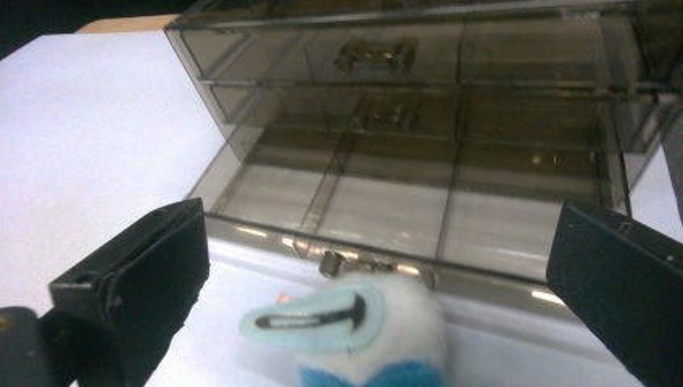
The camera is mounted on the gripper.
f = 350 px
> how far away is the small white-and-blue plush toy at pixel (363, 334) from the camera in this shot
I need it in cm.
about 13.0 cm
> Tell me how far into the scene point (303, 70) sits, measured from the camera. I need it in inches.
about 7.1 in
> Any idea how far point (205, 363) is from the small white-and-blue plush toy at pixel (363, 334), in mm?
about 91 mm
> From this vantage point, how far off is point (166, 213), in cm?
about 7.7 cm
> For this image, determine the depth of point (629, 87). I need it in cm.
about 13.6 cm
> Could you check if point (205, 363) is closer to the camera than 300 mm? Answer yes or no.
yes
